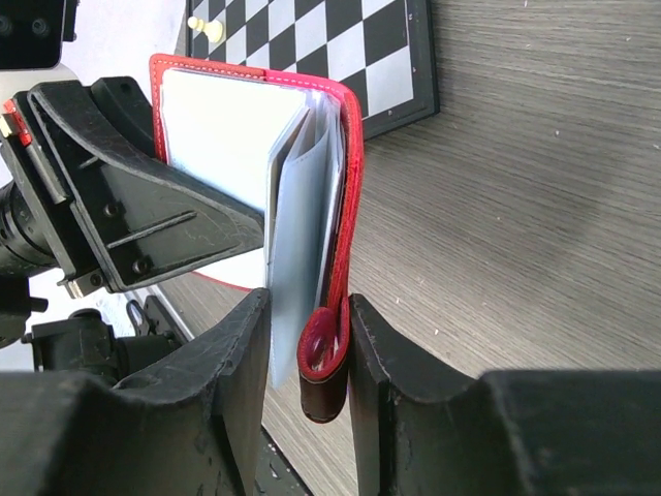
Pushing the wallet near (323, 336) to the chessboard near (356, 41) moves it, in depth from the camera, farther
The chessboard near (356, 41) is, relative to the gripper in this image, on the right.
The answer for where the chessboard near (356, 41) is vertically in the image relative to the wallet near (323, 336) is up.
